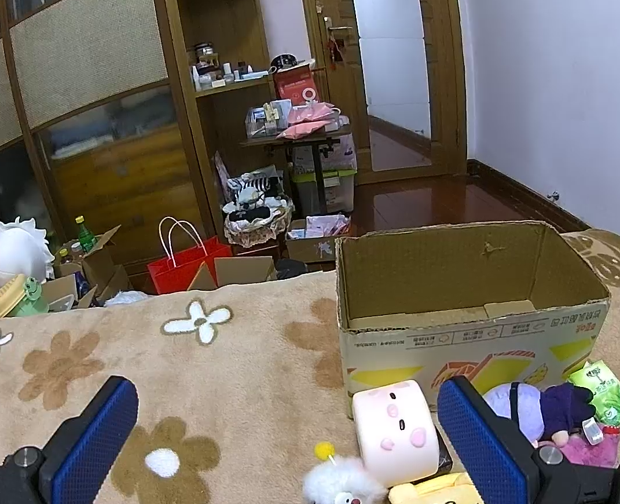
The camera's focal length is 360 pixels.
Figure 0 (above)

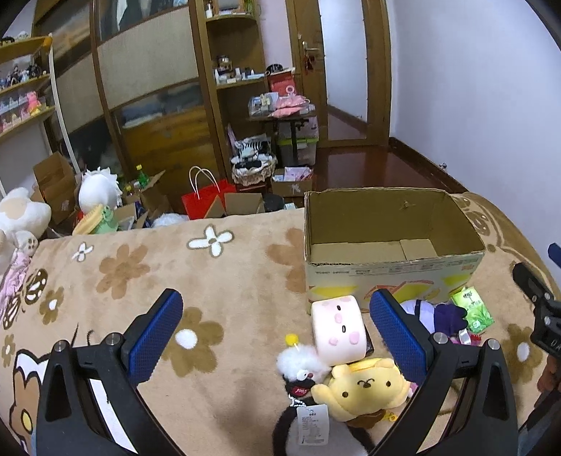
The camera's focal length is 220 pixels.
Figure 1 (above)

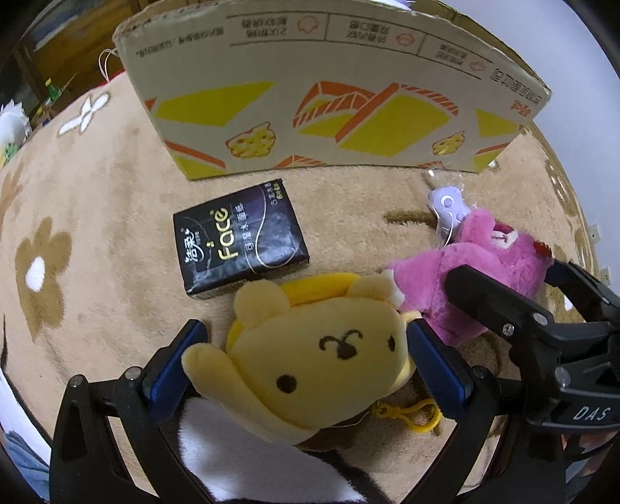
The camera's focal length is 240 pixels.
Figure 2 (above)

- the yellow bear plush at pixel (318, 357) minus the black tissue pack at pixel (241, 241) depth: -3.4 centimeters
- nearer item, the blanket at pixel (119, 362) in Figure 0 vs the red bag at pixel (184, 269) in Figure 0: the blanket
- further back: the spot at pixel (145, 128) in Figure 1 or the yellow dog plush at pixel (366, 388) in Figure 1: the spot at pixel (145, 128) in Figure 1
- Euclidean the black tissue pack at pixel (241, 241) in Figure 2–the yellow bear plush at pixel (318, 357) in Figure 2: 6.4 centimeters
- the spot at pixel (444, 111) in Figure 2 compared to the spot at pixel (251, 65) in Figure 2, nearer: the spot at pixel (251, 65) in Figure 2
